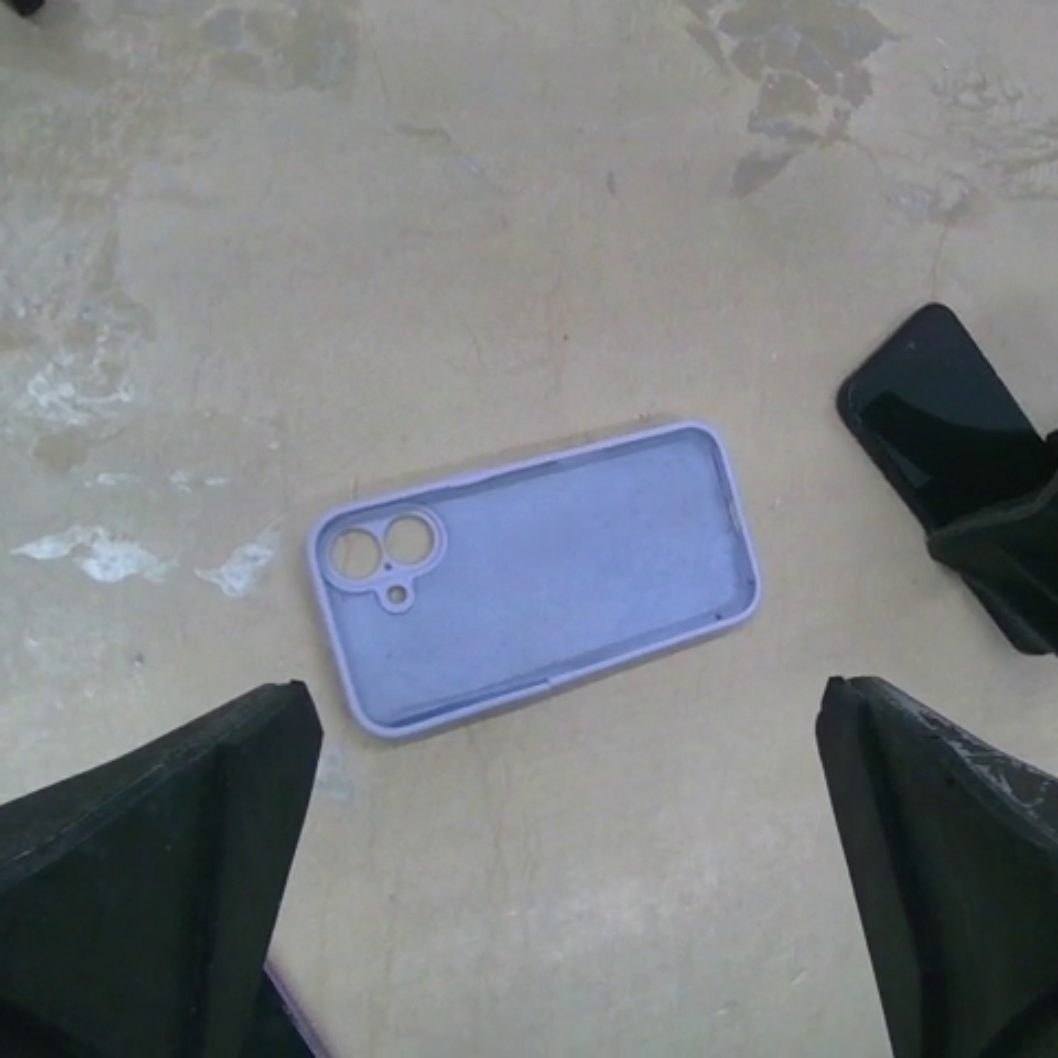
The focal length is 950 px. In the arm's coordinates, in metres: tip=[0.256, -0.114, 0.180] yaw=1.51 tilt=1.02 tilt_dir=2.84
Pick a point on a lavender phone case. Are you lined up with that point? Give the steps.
Lavender phone case: pixel (585, 567)
Where the gripper would land, going straight down: (401, 684)
Error right in the image ≈ 0.062 m
Error up in the image ≈ 0.041 m
Image right, in the arm's axes = (cos(yaw), sin(yaw)) = (cos(1.51), sin(1.51)) = (0.061, 0.998)
Image up, in the arm's axes = (-sin(yaw), cos(yaw)) = (-0.998, 0.061)
Move = error right · image right + error up · image up = 0.062 · (0.061, 0.998) + 0.041 · (-0.998, 0.061) = (-0.037, 0.064) m
Goal = tip + move = (0.256, -0.114) + (-0.037, 0.064) = (0.219, -0.050) m
Distance to move = √((-0.037)² + 0.064²) = 0.074 m
Lined up (within 0.02 m)? 0.074 ≥ 0.02, so no
